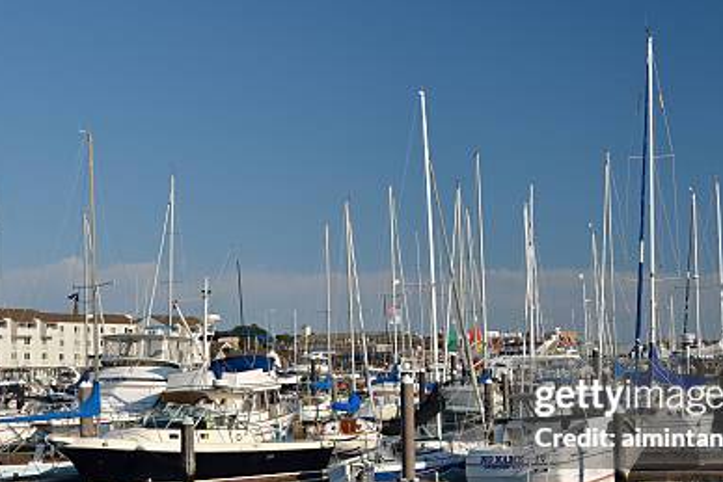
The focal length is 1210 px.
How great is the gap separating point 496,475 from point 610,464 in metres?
3.57

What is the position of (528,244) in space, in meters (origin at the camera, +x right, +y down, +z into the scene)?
(9.28, 0.21, 67.10)

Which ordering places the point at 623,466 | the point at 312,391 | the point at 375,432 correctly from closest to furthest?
the point at 623,466, the point at 375,432, the point at 312,391

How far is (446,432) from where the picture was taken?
43.2 meters

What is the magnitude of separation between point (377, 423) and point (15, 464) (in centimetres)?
1667

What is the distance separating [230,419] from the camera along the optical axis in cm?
4164

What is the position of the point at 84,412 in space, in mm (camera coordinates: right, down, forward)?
(-10266, 6376, 45207)

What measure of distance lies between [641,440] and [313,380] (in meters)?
33.8

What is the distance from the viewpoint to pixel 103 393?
56.3m

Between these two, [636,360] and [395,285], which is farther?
[395,285]

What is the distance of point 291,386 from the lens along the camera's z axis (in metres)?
77.1

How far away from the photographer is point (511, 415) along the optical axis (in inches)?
1441

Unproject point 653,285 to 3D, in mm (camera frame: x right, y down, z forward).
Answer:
(10010, 1534, 41197)

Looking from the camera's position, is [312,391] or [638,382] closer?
[638,382]

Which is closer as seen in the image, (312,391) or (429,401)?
(429,401)

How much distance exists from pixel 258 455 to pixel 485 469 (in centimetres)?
949

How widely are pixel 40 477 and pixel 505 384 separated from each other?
17356 millimetres

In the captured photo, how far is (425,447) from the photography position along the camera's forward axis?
130 feet

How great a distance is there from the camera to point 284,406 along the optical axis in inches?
2188

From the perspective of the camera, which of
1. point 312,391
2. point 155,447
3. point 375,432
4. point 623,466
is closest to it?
point 623,466

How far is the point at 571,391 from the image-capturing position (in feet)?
112

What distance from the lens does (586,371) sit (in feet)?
157

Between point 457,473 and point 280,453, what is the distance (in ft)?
24.5
